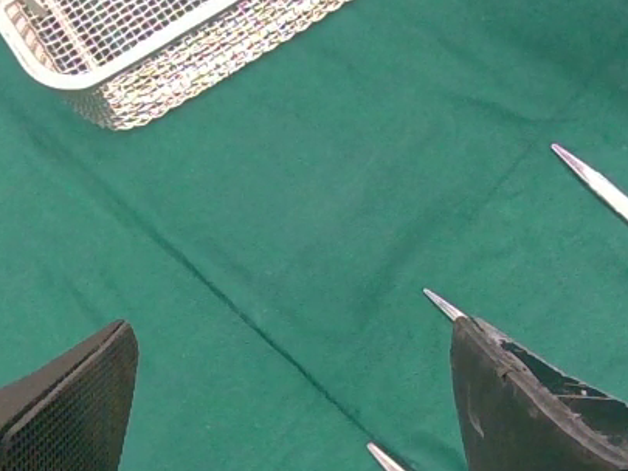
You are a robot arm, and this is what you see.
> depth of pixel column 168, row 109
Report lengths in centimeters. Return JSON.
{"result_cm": 34.5}
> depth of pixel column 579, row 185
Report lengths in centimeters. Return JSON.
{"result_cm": 32.4}
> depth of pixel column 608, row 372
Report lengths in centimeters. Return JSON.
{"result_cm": 29.9}
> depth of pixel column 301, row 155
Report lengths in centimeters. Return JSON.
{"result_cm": 33.8}
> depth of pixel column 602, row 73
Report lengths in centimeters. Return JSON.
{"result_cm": 33.9}
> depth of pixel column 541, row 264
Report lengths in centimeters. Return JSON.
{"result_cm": 31.5}
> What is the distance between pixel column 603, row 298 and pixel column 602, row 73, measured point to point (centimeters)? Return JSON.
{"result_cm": 11.4}
